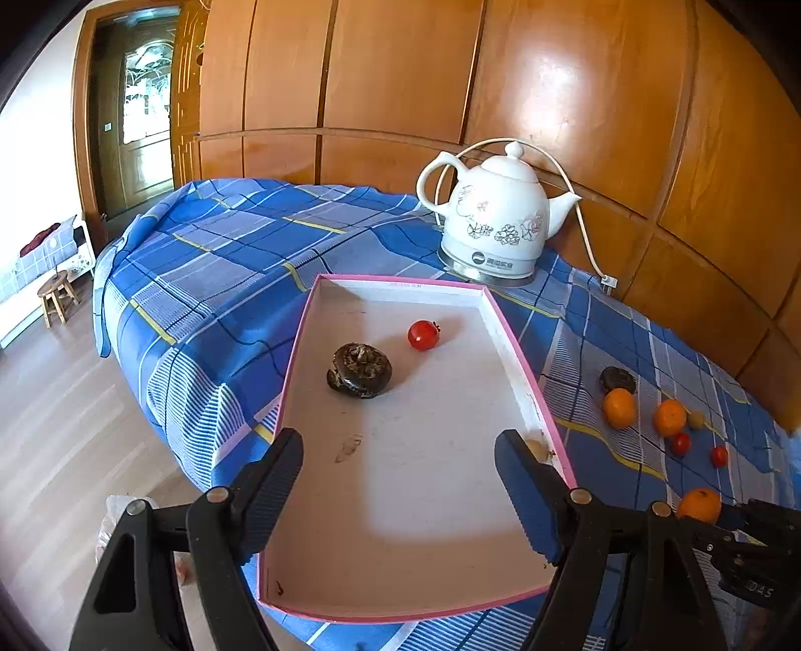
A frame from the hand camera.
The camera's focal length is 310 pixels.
Before I do anything, I need to know how wide the cherry tomato at [424, 333] is. Roughly is fine.
Answer: Approx. 28 mm
For the log: distance between the pink-rimmed tray at [399, 523] and the kettle at [499, 213]? Roughly is fine.
Answer: Approx. 351 mm
